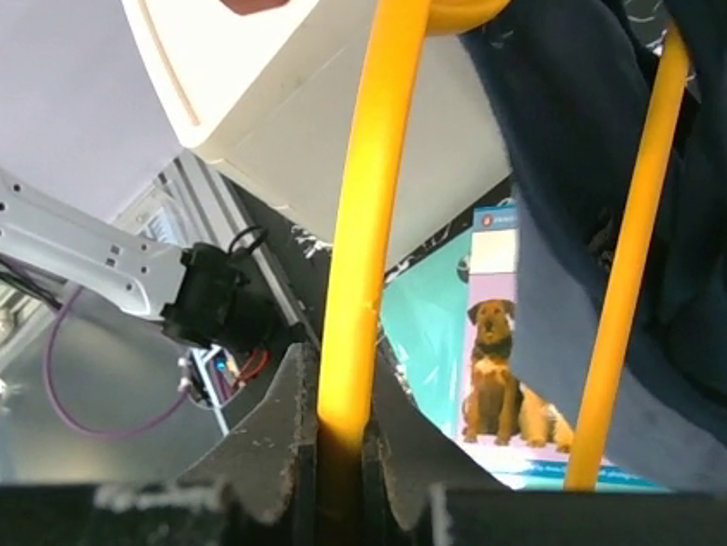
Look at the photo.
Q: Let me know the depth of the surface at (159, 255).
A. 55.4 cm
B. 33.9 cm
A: A
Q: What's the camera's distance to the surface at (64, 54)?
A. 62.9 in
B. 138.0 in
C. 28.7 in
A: C
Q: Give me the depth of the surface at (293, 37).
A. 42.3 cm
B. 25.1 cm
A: A
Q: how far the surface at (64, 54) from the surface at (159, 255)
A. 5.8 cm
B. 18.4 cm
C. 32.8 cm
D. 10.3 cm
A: C
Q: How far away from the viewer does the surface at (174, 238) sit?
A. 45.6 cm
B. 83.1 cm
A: B
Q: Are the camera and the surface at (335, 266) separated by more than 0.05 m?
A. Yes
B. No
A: A
